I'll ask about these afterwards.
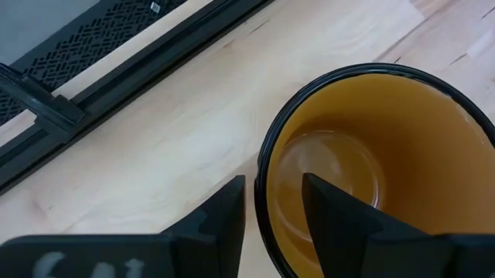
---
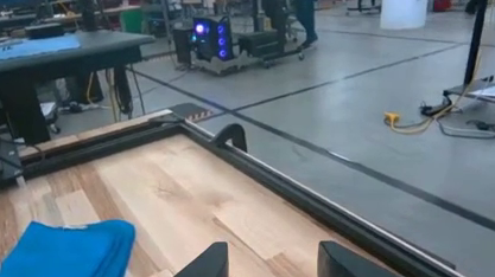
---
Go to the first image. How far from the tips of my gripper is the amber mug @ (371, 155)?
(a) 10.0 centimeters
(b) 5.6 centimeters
a
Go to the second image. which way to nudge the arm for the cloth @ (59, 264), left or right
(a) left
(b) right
a
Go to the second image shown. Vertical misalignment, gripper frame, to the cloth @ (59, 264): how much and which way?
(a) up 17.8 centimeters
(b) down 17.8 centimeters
b
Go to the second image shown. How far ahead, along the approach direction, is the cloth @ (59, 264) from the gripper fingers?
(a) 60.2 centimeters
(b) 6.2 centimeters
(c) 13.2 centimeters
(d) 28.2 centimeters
d
